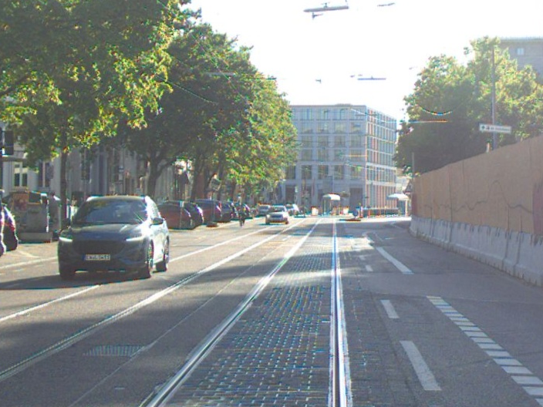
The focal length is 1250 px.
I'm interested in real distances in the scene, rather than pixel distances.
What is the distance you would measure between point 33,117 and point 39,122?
291 mm

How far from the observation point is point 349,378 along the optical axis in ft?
35.9

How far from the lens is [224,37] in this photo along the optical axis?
7494cm

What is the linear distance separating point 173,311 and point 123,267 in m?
8.29

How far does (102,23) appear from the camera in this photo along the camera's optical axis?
3310 centimetres

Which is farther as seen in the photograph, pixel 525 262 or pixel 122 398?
pixel 525 262

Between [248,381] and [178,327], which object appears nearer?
[248,381]

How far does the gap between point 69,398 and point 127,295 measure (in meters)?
11.4

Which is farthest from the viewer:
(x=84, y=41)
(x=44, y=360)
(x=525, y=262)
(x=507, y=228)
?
(x=84, y=41)

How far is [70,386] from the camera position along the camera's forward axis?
10355 millimetres

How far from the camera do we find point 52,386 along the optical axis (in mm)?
10376

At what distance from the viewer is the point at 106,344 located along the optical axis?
1337 cm

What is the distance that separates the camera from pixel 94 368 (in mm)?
11449

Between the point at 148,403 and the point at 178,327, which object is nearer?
the point at 148,403

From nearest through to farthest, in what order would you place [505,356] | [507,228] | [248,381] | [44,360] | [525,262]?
[248,381] → [44,360] → [505,356] → [525,262] → [507,228]

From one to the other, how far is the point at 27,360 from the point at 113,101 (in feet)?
121

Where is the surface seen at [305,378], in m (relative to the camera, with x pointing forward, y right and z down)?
(10.90, 0.30, 1.46)

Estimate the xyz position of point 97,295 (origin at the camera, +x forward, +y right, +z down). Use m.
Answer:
(20.62, -2.82, 1.43)

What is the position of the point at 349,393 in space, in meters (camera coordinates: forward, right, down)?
(9.97, 0.63, 1.45)

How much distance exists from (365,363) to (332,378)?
1.05m

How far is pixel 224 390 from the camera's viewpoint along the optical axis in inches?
402

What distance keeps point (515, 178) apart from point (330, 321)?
46.9ft

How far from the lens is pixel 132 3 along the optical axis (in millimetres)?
32559
